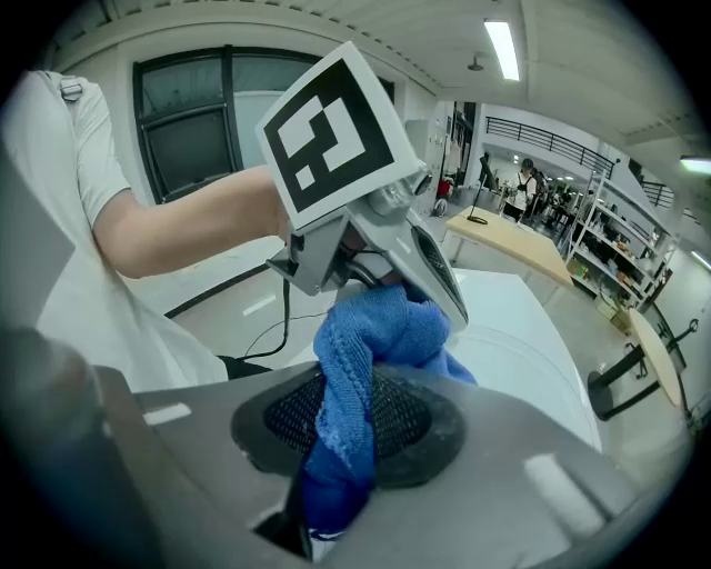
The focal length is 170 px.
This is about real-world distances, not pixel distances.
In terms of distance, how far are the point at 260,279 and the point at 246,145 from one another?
4.603ft

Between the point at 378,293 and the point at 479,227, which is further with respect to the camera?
the point at 479,227

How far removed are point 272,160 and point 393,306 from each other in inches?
5.07

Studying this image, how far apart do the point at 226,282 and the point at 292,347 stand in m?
1.09

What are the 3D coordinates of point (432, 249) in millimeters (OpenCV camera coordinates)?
(68, -26, 137)

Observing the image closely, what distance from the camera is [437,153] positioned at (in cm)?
231.2

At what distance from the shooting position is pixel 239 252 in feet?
5.64

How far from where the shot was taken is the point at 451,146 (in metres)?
2.81

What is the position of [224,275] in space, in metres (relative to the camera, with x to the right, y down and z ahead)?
(-1.414, -0.038, 1.545)

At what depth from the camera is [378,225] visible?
0.10 metres

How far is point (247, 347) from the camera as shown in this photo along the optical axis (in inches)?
44.57

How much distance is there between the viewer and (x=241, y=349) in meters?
1.12

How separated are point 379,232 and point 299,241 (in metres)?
0.06

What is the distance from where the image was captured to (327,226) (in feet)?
0.33

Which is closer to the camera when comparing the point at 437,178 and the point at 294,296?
the point at 294,296

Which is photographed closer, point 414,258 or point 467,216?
point 414,258

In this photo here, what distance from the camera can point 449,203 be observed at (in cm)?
365.0
